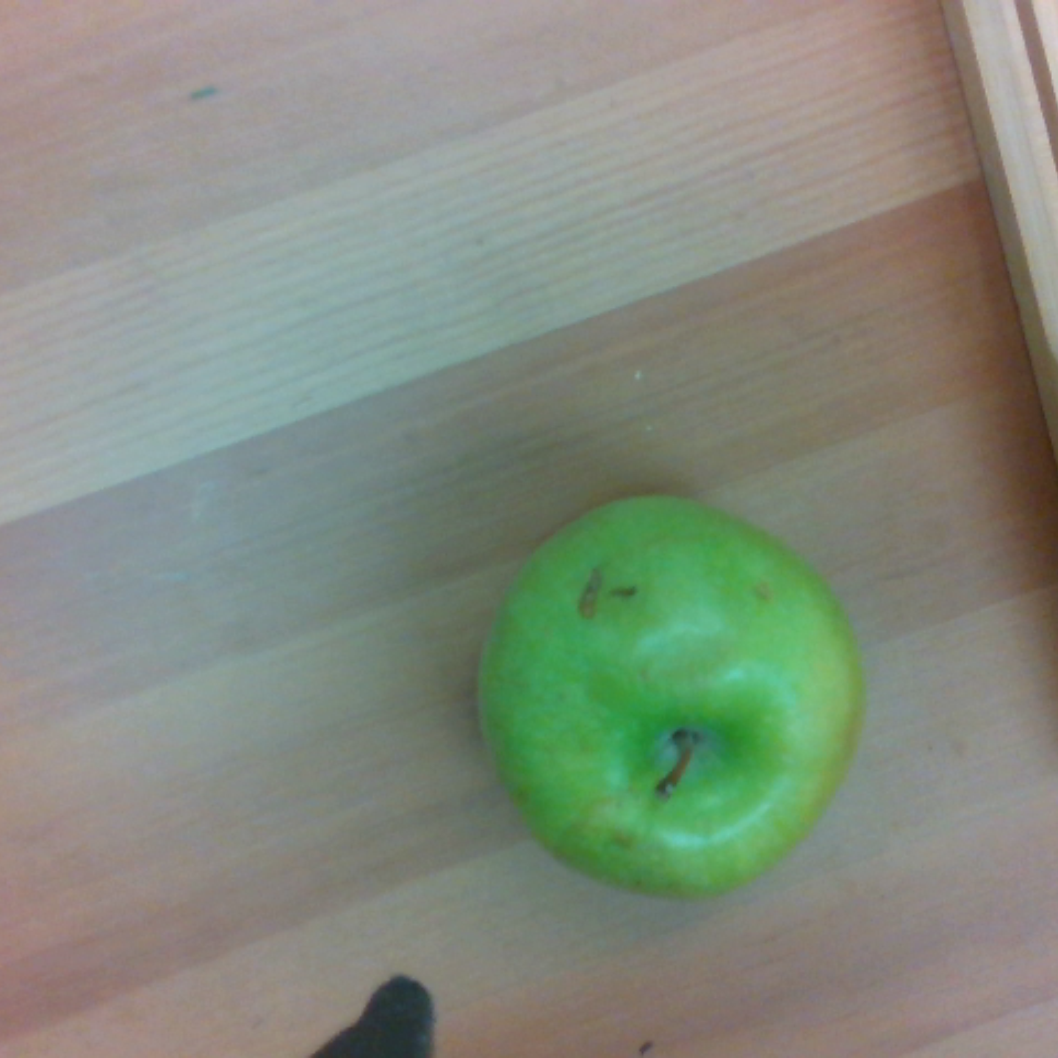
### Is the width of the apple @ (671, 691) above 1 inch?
yes

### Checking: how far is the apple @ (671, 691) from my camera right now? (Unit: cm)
21.8 centimetres

